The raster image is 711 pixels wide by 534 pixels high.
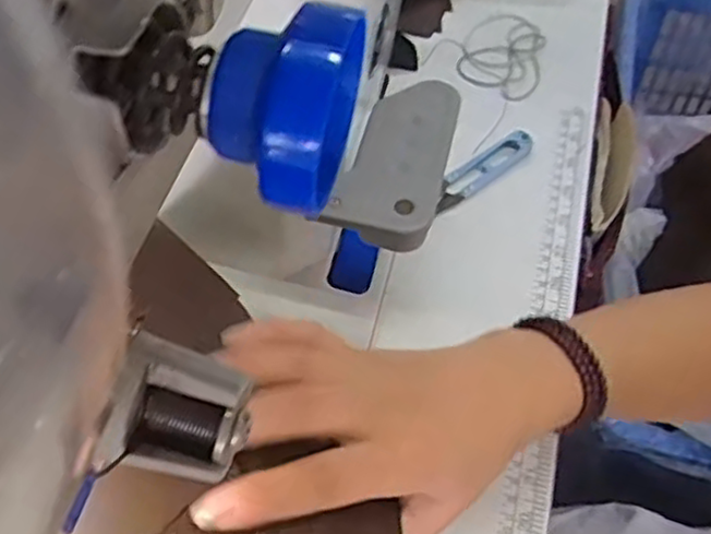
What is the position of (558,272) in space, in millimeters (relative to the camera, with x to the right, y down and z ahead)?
(131, 3, 504)

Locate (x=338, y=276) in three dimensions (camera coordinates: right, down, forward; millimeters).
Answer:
(-12, 6, 503)

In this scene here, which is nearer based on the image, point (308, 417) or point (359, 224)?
point (308, 417)

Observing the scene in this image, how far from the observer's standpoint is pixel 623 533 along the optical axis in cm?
56.1

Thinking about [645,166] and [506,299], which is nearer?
[506,299]

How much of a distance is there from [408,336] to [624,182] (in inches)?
11.05

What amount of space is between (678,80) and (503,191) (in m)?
0.60

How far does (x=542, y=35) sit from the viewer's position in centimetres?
62.6

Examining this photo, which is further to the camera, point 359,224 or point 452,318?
point 452,318

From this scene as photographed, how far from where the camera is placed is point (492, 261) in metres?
0.50

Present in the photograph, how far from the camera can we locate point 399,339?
0.49 metres

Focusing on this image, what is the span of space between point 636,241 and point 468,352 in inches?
18.05

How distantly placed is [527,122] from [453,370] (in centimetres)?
30.9

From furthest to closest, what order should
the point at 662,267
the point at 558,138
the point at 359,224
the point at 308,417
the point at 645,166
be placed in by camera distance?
the point at 645,166
the point at 662,267
the point at 558,138
the point at 359,224
the point at 308,417

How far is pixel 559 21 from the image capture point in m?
0.64

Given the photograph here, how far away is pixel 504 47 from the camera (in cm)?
62.4

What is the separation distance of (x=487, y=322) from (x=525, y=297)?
1.14 inches

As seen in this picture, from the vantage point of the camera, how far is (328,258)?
1.635 ft

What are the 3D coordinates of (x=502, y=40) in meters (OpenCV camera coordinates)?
(0.119, -0.185, 0.629)

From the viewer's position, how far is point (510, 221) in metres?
0.52

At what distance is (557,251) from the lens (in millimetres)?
513

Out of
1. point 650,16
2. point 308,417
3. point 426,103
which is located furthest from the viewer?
point 650,16

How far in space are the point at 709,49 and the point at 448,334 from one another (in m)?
0.69
